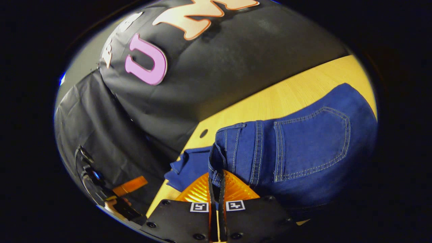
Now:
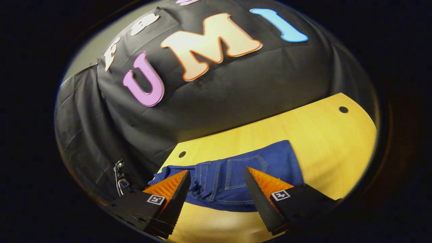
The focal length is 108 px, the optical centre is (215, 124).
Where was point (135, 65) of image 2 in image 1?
[131, 48]
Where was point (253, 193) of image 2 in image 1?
on the gripper
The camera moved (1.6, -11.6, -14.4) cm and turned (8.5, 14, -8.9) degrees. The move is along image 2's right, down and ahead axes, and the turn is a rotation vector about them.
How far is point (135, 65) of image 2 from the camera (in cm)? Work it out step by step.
Match in image 1: (131, 48)
Lens distortion: too large to triangulate
Estimated depth ≈ 42.4 cm
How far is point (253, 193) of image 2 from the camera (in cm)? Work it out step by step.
Match in image 1: it moves with the camera, so can't triangulate
Estimated depth ≈ 9.3 cm
